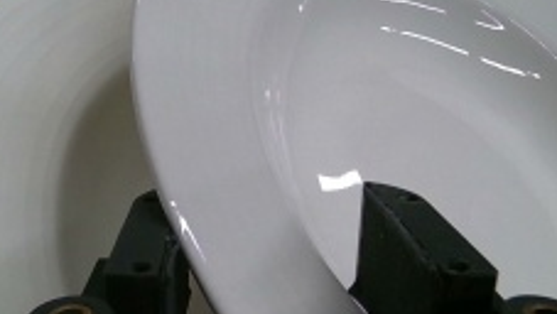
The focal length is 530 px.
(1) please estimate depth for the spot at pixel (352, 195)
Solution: 0.153 m.
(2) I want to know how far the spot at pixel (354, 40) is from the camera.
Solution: 0.181 m.
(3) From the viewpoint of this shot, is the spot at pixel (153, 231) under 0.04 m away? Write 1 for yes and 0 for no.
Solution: 0
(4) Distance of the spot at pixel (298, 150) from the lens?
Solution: 0.148 m.
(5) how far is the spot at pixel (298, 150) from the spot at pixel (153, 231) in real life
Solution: 0.074 m.
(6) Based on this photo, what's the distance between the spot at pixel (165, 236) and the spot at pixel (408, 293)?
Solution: 0.036 m.
